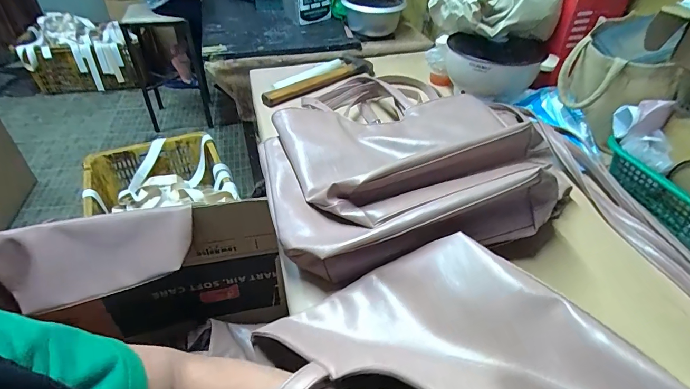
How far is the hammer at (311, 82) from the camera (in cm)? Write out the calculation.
Opposite edges: (261, 99), (371, 63)
Physical size across the view ≈ 28.4 cm
Size in pixels = √((371 - 261)² + (99 - 63)²) = 116 px
Focal length ≈ 380 px
Depth = focal length × physical size / size in pixels = 380 × 28.4 / 116 = 93.0 cm
